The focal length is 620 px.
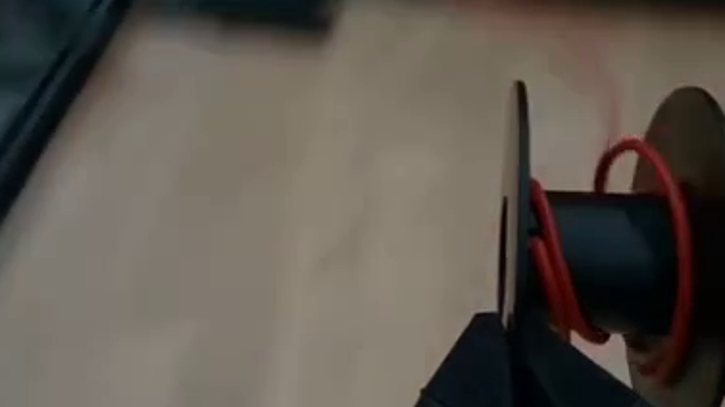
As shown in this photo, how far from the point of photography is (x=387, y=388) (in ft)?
1.048

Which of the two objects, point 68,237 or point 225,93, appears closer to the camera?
point 68,237

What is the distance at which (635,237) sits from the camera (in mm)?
114

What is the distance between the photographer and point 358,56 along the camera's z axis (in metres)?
0.509

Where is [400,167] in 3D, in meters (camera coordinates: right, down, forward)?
(0.027, -0.024, 0.424)

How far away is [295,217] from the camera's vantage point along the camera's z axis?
39.8 centimetres

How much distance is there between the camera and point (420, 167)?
0.424 meters

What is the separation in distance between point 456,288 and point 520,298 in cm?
26.1

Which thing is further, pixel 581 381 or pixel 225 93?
pixel 225 93

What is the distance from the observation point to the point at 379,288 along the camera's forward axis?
0.360 meters

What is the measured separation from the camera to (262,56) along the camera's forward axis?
0.510 m

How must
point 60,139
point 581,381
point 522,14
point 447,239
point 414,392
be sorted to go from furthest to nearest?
point 522,14
point 60,139
point 447,239
point 414,392
point 581,381

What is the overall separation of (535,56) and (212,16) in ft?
0.869

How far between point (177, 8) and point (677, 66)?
1.361 ft

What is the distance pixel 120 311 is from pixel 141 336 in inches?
0.84

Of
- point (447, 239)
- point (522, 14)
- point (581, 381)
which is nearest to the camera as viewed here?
point (581, 381)

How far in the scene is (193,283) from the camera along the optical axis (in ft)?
1.210

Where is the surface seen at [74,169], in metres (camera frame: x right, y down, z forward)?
(-0.181, -0.020, 0.431)

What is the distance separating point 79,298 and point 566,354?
33.6cm

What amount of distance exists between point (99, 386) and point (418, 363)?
0.160 m

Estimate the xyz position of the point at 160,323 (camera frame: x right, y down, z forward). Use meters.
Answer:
(-0.107, 0.065, 0.352)

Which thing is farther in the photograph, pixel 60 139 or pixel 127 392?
pixel 60 139

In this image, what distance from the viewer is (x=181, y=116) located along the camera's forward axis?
0.464m
